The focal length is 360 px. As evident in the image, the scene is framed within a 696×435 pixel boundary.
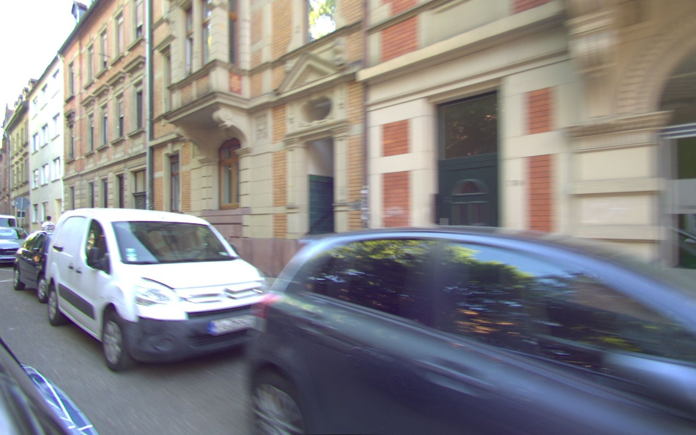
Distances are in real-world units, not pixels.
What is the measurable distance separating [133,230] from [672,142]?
21.9 feet

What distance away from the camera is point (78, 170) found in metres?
20.6

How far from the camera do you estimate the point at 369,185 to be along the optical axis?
7.06 metres

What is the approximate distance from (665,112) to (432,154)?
3.00 metres

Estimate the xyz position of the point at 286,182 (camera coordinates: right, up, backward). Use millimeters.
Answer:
(-1368, 800, -8796)

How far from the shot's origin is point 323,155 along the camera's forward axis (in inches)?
363

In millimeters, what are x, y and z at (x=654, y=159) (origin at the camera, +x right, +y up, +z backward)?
(3638, 647, -4218)

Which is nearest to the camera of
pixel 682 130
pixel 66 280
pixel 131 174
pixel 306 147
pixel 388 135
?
pixel 682 130

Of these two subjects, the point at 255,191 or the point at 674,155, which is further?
the point at 255,191

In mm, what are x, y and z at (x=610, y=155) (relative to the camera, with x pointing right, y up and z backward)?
(3324, 727, -4479)

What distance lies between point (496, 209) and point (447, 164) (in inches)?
45.1

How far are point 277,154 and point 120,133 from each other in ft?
39.6

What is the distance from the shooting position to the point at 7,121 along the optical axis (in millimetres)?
39603

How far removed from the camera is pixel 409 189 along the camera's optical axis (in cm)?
649

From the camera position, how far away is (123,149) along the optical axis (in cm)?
1610

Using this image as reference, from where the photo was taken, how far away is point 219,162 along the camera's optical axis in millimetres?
11162

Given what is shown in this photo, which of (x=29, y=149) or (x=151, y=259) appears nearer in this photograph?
(x=151, y=259)

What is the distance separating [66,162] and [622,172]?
90.0ft

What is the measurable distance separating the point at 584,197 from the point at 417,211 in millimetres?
2482

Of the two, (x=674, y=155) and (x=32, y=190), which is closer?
(x=674, y=155)

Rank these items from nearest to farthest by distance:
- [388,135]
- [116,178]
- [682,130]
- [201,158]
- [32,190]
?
[682,130] → [388,135] → [201,158] → [116,178] → [32,190]

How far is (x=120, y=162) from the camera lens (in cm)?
1621

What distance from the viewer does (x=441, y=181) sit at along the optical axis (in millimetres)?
6362
